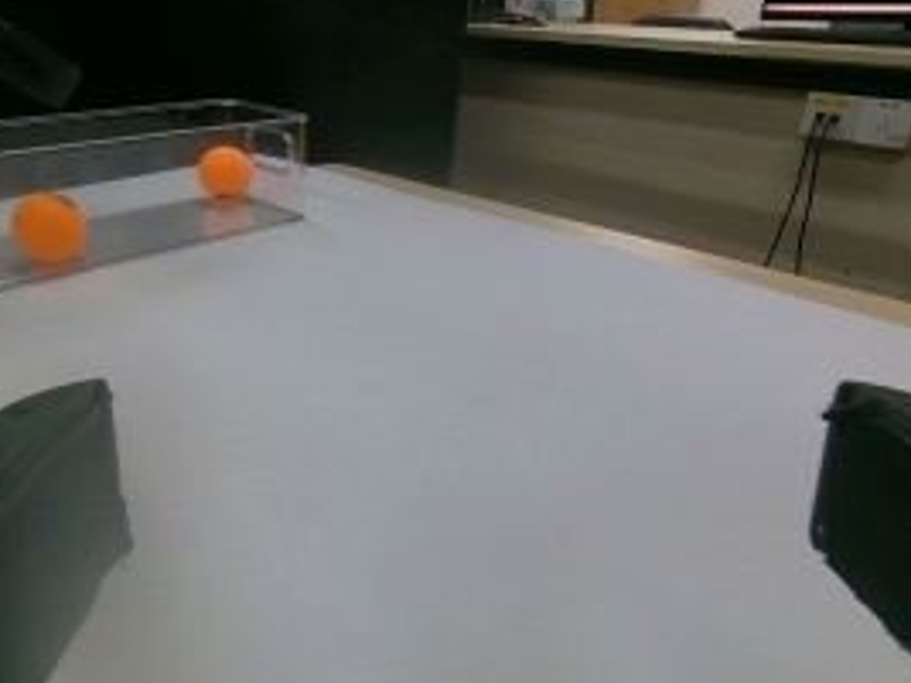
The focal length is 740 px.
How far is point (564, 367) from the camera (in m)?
0.335
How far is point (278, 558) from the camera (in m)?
0.221
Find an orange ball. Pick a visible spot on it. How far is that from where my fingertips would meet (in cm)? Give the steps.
Where the fingertips would meet: at (456, 401), depth ~ 11.2 cm
Orange ball: at (49, 223), depth ~ 40.2 cm
Forward = object depth - fingertip depth = 40.2 - 11.2 = 29.0 cm
Right of the fingertips ~ -19.8 cm
Down from the fingertips ~ -7.9 cm
Distance = sqrt(forward**2 + right**2 + down**2) = sqrt(29.0**2 + (-19.8)**2 + (-7.9)**2) = 36.0 cm
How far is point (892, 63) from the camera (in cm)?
121.5
